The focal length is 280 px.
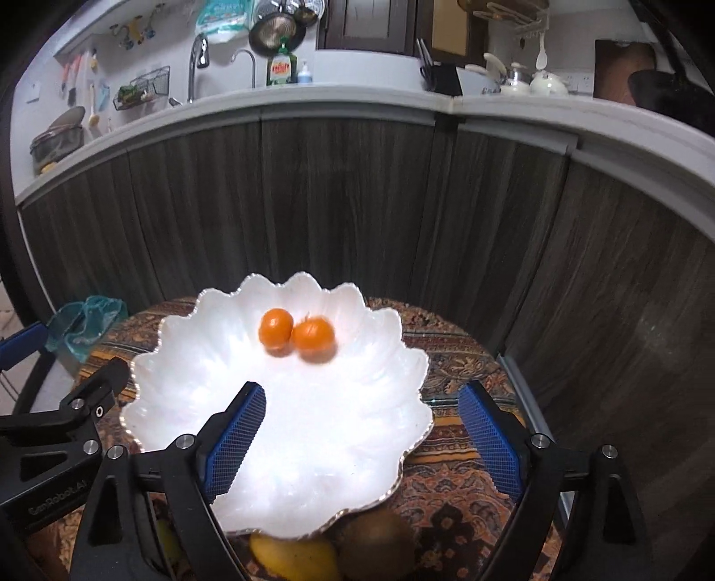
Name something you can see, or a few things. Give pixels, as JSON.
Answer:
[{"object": "yellow fruit", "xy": [295, 559]}]

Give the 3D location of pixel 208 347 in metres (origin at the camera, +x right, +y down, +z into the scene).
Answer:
(-0.179, 0.048, 0.285)

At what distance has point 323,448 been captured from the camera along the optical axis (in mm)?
229

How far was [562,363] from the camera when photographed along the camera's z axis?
276 mm

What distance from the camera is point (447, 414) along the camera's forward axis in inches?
10.50

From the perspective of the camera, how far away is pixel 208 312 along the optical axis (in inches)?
11.48

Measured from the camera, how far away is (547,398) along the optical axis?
0.300 m

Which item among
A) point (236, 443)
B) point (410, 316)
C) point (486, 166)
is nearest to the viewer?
point (236, 443)

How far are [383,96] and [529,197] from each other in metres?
0.385

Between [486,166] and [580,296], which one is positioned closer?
[580,296]

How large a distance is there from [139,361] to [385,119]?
63.2 centimetres

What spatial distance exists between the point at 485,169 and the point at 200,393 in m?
0.558

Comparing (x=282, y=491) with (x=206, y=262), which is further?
(x=206, y=262)

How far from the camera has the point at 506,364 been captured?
0.408 m

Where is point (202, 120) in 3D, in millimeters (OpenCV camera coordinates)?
(-374, -437, 455)

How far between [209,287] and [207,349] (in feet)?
1.804

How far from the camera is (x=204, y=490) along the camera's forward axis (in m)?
0.054

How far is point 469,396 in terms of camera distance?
0.333 feet
